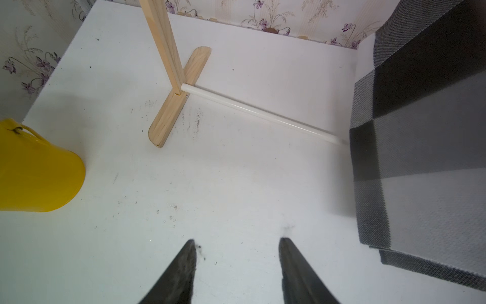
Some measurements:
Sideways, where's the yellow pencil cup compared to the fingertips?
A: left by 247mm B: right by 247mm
A
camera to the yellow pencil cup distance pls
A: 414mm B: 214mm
B
